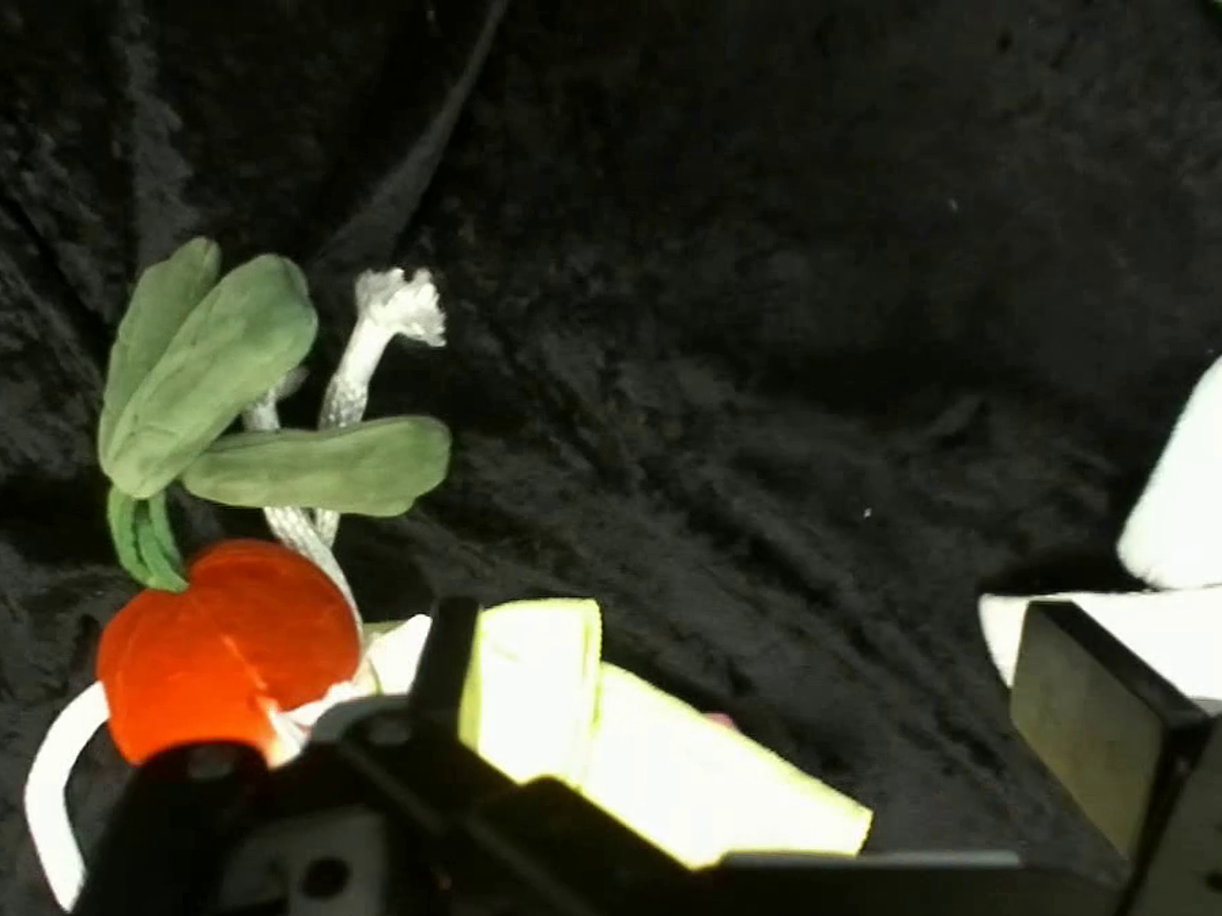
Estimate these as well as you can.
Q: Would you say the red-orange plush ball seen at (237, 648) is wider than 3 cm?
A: yes
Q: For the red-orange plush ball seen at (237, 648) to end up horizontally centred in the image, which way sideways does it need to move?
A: right
